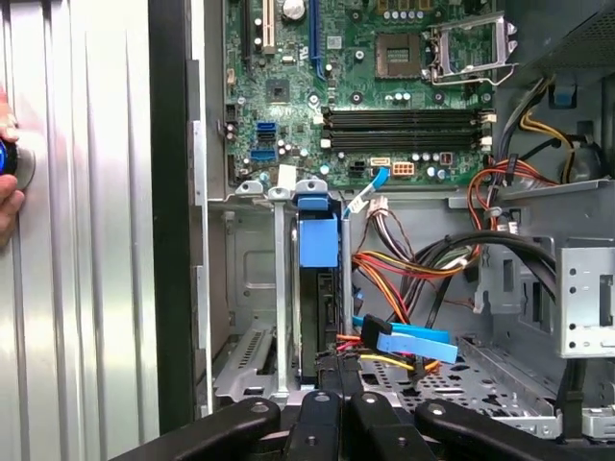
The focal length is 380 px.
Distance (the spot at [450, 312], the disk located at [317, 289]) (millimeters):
210
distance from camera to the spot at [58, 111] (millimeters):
373
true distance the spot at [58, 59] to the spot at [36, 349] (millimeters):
290
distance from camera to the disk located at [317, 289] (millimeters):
218
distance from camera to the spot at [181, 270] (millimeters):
198
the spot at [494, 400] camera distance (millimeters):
248
